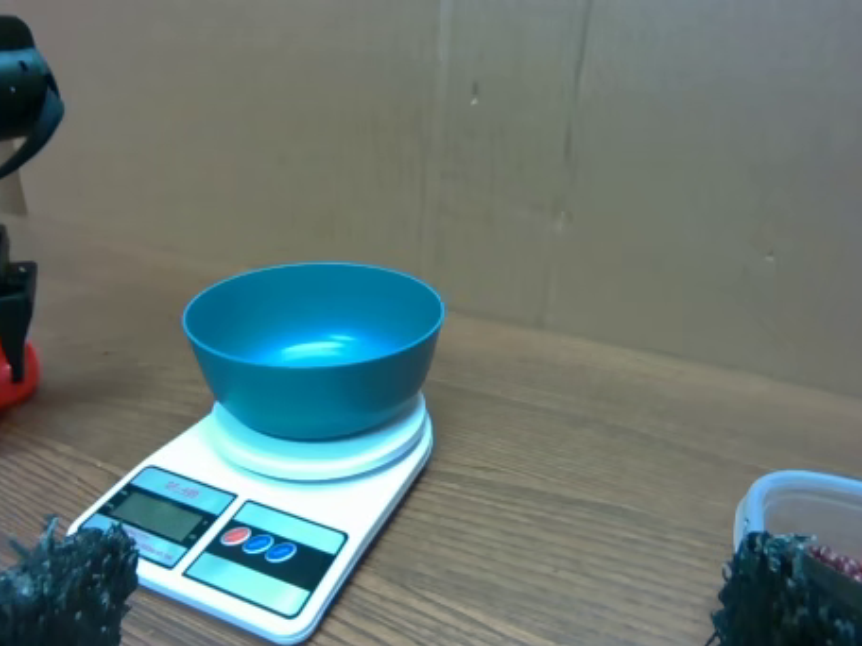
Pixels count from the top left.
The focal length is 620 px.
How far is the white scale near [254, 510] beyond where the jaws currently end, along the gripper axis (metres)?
About 0.199 m, forward only.
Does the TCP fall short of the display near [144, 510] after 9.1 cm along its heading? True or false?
true
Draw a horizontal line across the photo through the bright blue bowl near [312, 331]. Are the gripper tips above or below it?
In the photo, the gripper tips are below the bright blue bowl near [312, 331].
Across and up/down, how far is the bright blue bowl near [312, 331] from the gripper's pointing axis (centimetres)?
The gripper should go 9.8 cm left and 12.3 cm down.
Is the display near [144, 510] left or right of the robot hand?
Left.
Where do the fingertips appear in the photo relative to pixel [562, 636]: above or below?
In the photo, the fingertips are above pixel [562, 636].
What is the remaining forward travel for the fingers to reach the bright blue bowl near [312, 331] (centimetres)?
36.4 cm.
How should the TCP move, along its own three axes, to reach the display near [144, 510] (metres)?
In the end effector's own frame, reaching the display near [144, 510] takes a move of 0.164 m left, 0.159 m down and 0.198 m forward.
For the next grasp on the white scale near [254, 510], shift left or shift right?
That's left.
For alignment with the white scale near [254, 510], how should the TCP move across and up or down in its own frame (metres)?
To center the white scale near [254, 510] on the tool axis, the gripper moves 0.103 m left and 0.159 m down.
